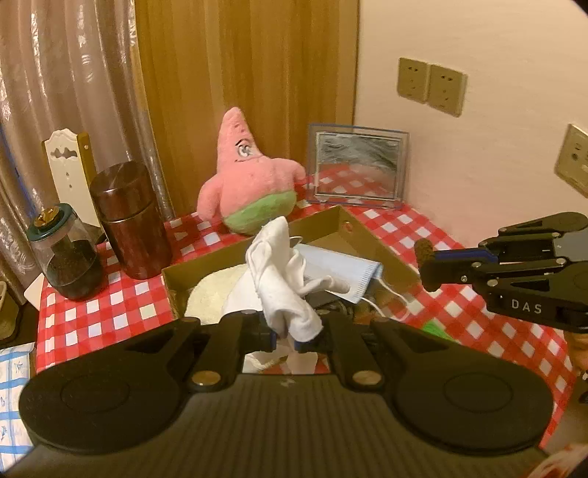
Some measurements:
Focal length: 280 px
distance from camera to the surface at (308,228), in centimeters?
50.0 cm.

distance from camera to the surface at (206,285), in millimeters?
388 mm.

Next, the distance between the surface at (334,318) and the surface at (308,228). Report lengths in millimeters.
407 mm.

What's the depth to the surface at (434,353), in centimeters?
6.3 cm.

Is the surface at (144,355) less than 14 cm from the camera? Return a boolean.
True

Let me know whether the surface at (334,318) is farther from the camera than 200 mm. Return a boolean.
False

